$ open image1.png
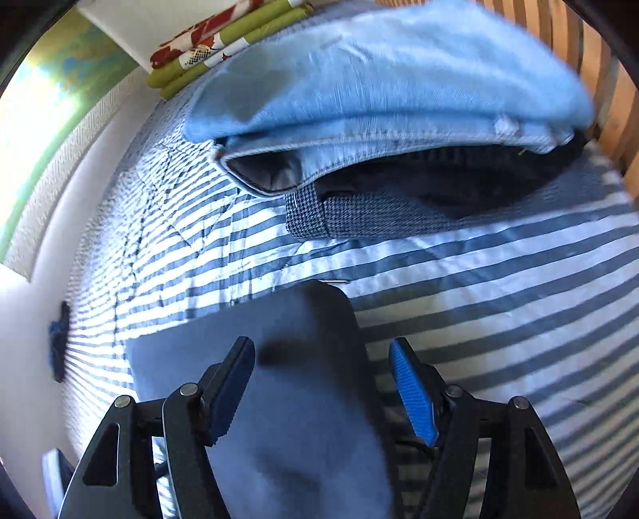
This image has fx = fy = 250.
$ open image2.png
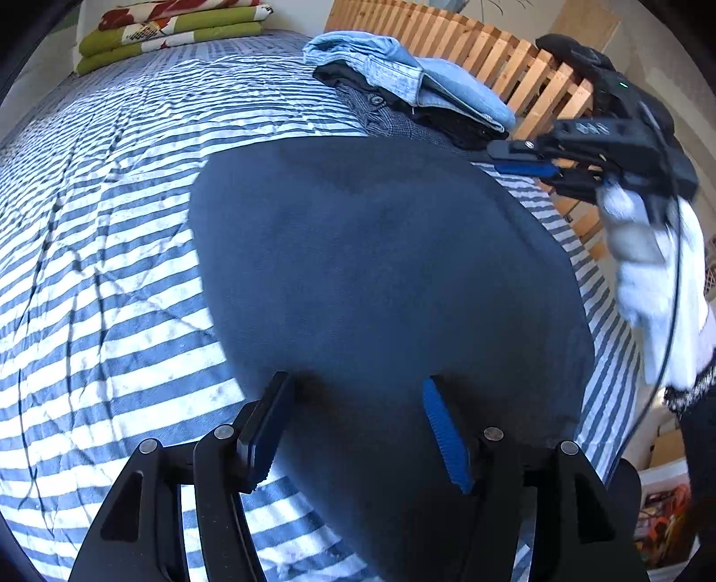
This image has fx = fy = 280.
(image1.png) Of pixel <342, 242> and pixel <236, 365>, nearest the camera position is pixel <236, 365>.
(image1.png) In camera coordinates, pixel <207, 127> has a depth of 9.8 centimeters.
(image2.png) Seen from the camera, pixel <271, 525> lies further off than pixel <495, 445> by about 3.2 centimeters.
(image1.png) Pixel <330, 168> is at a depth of 11.5 centimeters.
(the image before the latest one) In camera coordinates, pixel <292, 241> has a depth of 18.9 centimeters.
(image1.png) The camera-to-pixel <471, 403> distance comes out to 6.3 centimeters.
